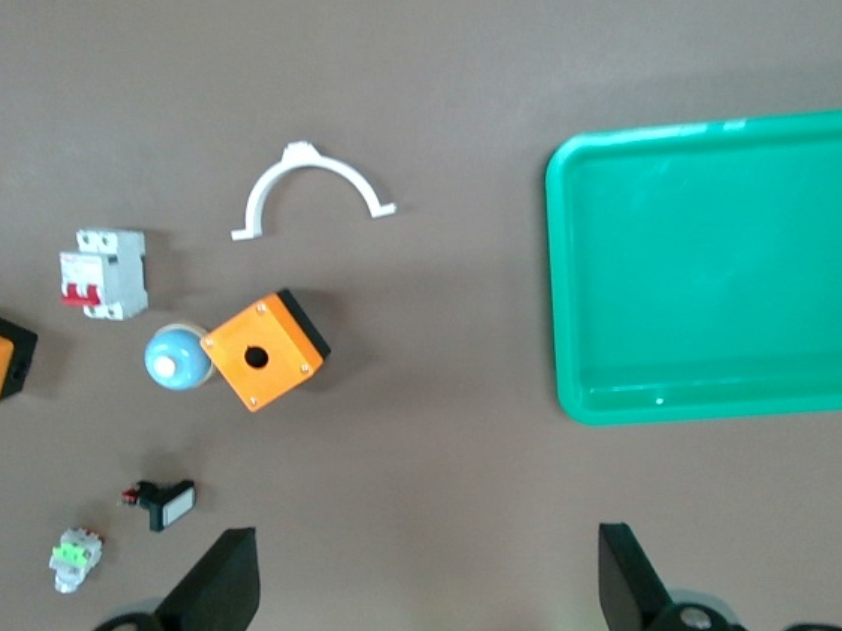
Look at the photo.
Q: distance from fingertips to the white curved clamp (cm)? Roughly is fine. Leave out the unit.
A: 42
